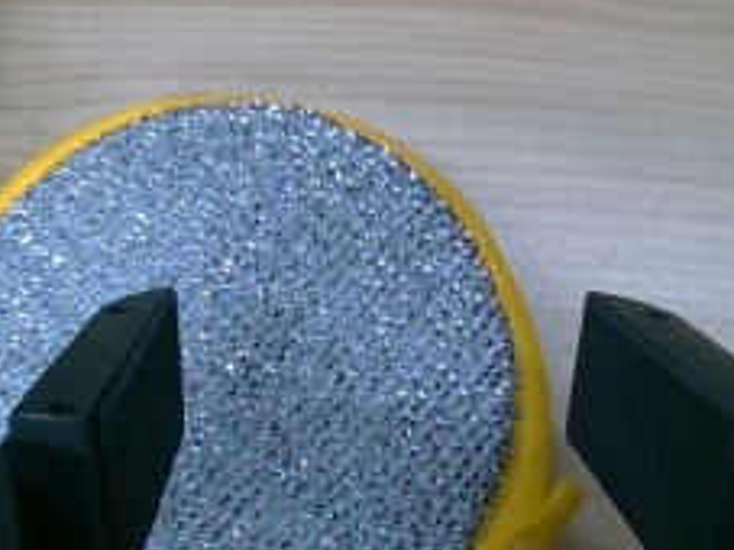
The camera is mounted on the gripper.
<question>For point 17,454 and point 221,525, which is farther from the camera? Use a full sentence.</question>
<answer>In this photo, of point 17,454 and point 221,525, the more distant one is point 221,525.</answer>
<question>For point 593,490 and point 33,412, which is farther from the camera? Use a full sentence.</question>
<answer>In this photo, of point 593,490 and point 33,412, the more distant one is point 593,490.</answer>
<question>For point 535,292 and point 480,477, which is farther from the camera? Use a full sentence.</question>
<answer>In this photo, of point 535,292 and point 480,477, the more distant one is point 535,292.</answer>
<question>How far does point 282,208 lie from the point of view of this shot? Use a full sentence.</question>
<answer>The depth of point 282,208 is 0.126 m.</answer>
